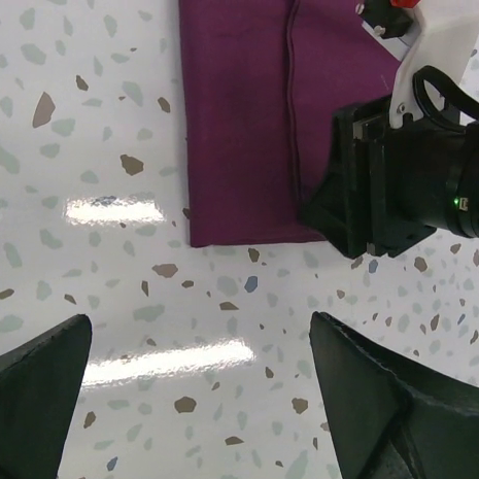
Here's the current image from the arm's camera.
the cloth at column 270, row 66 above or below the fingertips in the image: Above.
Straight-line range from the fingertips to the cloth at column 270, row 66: 11.0 inches.
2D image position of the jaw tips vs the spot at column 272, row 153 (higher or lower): Lower.
